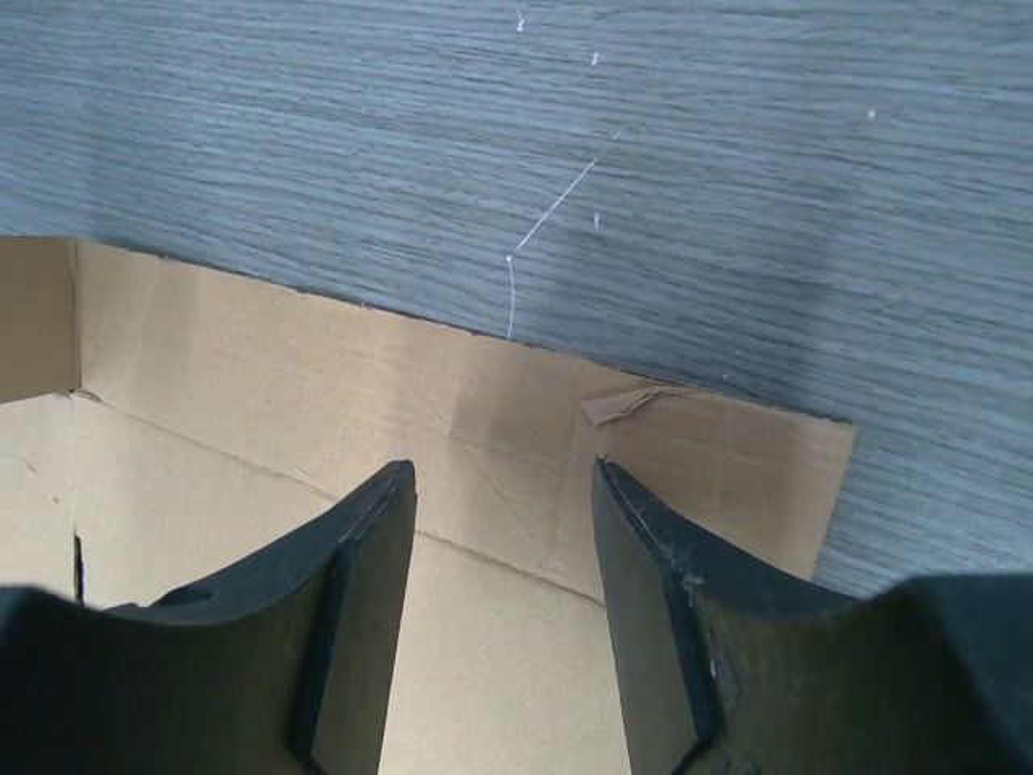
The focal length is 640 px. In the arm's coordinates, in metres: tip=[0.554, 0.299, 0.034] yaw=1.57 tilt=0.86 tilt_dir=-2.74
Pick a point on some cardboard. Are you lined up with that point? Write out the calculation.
Cardboard: at (234, 402)
Going straight down, the gripper lands at: (524, 458)
Gap right in the picture ≈ -0.103 m
Gap up in the picture ≈ 0.009 m
Picture right, in the arm's axes = (cos(yaw), sin(yaw)) = (cos(1.57), sin(1.57)) = (0.001, 1.000)
Picture up, in the arm's axes = (-sin(yaw), cos(yaw)) = (-1.000, 0.001)
Move = gap right × picture right + gap up × picture up = -0.103 × (0.001, 1.000) + 0.009 × (-1.000, 0.001) = (-0.009, -0.103) m
Target = tip + move = (0.554, 0.299) + (-0.009, -0.103) = (0.545, 0.196) m
Length of the move = √((-0.009)² + (-0.103)²) = 0.103 m
Lined up (within 0.02 m)? 0.103 ≥ 0.02, so no
